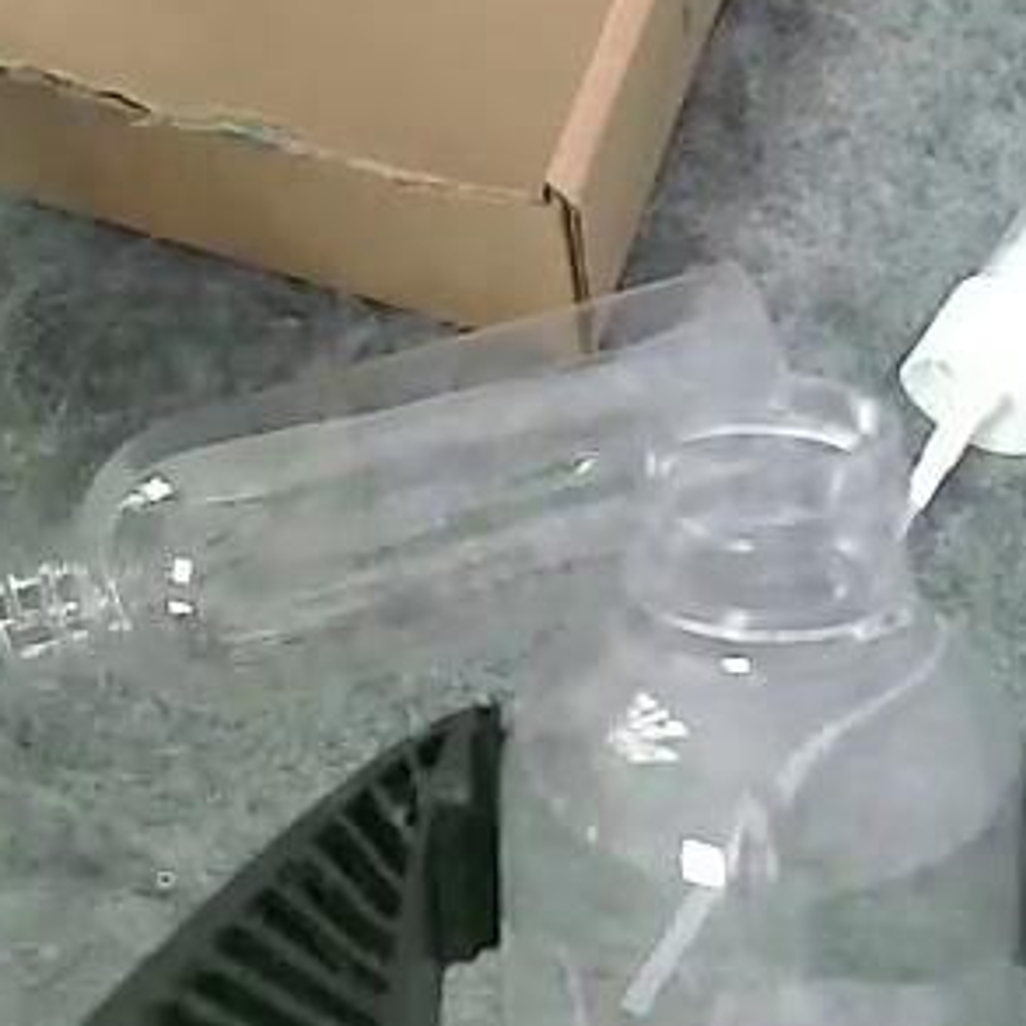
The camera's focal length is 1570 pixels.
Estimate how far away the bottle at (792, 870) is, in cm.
12.7
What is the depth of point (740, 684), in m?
0.132
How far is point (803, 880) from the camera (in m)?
0.124
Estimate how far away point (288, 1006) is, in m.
0.099
